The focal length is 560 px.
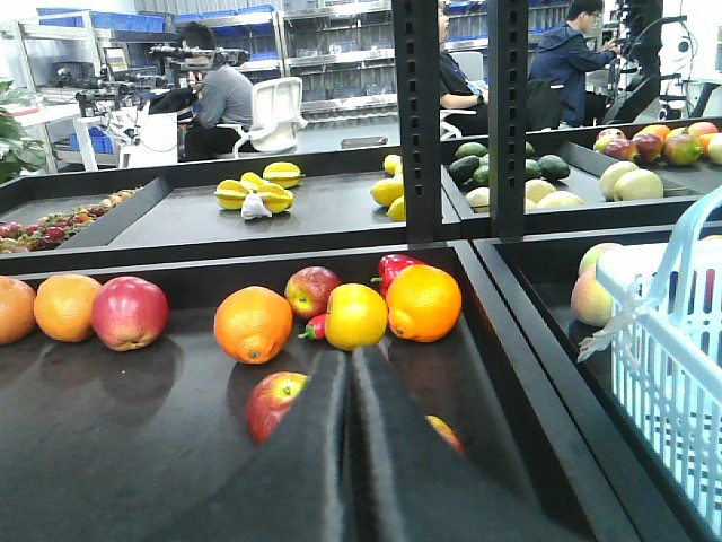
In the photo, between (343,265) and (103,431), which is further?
(343,265)

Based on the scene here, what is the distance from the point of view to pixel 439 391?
597mm

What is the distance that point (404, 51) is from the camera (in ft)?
2.462

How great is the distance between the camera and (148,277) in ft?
2.746

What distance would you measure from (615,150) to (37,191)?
158.1 centimetres

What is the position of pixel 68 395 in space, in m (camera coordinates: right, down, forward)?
(-0.329, 0.174, 0.661)

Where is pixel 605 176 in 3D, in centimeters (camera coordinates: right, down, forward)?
(51.2, -14.2, 112.2)

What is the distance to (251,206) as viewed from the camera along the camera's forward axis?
49.04 inches

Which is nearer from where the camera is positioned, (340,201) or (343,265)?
(343,265)

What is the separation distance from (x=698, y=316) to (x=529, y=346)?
15.9 cm

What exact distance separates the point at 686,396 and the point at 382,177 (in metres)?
1.174

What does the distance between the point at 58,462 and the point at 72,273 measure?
0.362 m

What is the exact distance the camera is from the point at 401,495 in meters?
0.066

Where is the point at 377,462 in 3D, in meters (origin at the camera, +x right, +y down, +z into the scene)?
(0.004, 0.029, 0.075)

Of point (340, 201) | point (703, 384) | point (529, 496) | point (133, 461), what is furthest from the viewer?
point (340, 201)

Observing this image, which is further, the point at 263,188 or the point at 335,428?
the point at 263,188

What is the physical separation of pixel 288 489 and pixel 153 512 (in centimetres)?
47.8

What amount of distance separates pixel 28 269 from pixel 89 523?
1.974 ft

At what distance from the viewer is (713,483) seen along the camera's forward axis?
36.9cm

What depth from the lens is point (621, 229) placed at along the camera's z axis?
2.676 ft

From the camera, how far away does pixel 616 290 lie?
0.456 metres

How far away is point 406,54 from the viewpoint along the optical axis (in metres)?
0.753

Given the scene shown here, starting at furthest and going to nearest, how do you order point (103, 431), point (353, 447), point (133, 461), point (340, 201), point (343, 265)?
point (340, 201) → point (343, 265) → point (103, 431) → point (133, 461) → point (353, 447)
